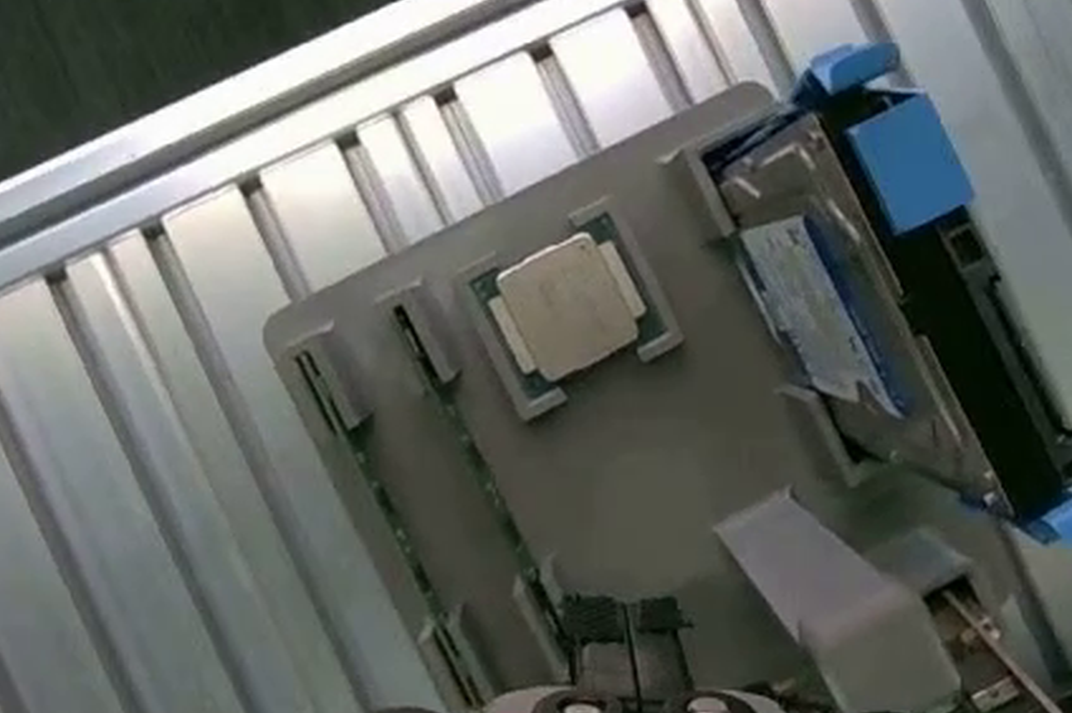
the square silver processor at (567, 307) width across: 48 mm
